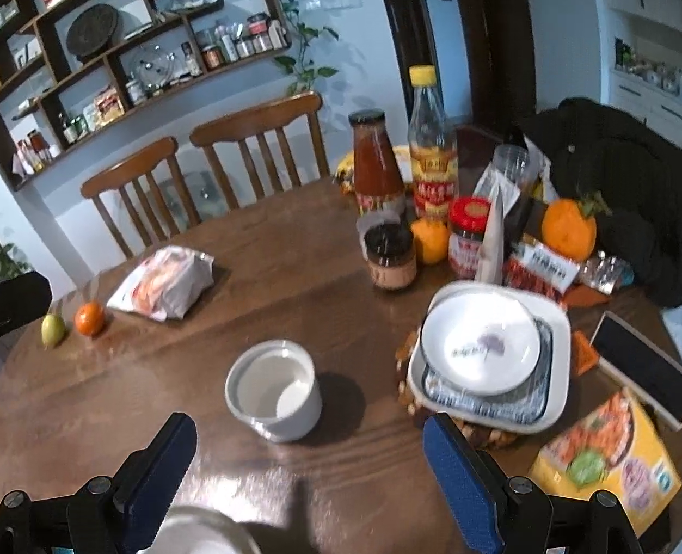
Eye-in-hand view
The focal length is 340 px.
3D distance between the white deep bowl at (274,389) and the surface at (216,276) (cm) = 27.0
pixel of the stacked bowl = (480,339)
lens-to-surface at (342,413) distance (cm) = 31.3
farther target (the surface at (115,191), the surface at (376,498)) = surface at (115,191)
